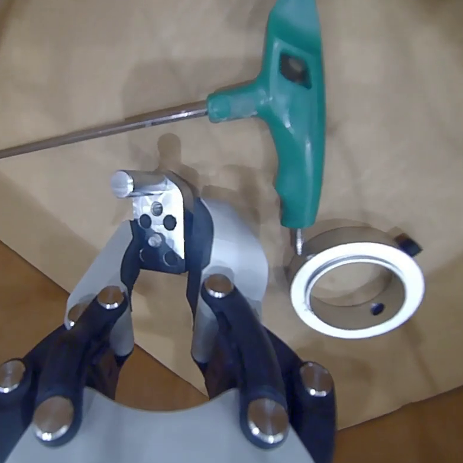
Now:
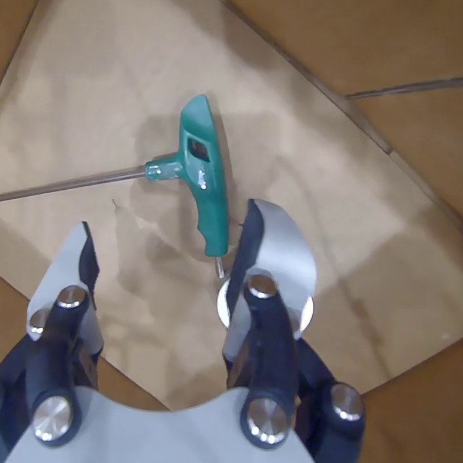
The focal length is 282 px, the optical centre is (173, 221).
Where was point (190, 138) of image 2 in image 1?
[283, 51]
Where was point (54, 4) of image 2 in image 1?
out of view
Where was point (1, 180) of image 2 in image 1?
[8, 129]
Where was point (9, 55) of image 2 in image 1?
out of view
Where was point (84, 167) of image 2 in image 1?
[118, 106]
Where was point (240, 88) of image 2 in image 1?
out of view
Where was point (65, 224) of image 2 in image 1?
[92, 186]
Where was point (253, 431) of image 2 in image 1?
on the gripper
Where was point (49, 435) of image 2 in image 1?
on the gripper
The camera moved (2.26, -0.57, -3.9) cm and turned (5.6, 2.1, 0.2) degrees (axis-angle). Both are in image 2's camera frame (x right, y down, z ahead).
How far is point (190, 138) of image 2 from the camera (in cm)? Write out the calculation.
Match in image 1: (283, 51)
Lens distortion: too large to triangulate
Depth by eye: about 12.7 cm
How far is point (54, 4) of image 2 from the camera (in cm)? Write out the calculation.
Match in image 1: out of view, so can't triangulate
Depth by eye: about 13.2 cm
